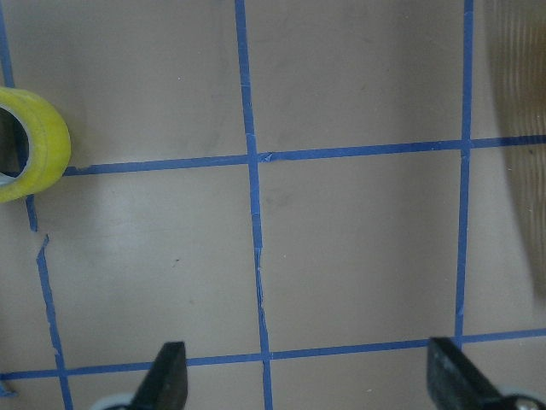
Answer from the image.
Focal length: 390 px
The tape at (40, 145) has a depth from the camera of 15 inches.
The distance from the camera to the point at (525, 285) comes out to 19 inches.
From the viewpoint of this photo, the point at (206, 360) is 19 inches away.
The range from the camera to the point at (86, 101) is 16 inches.
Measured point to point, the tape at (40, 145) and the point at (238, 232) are 8 inches apart.
